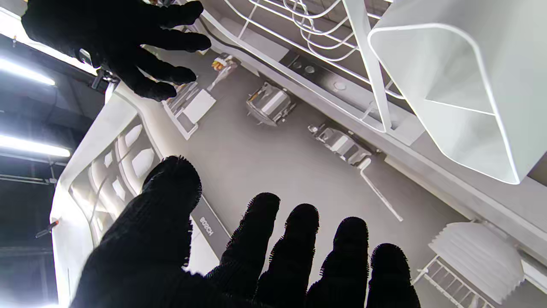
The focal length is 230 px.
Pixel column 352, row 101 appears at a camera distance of 52 cm.
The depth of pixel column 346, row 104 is 52 cm.
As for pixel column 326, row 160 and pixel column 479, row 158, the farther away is pixel column 326, row 160.
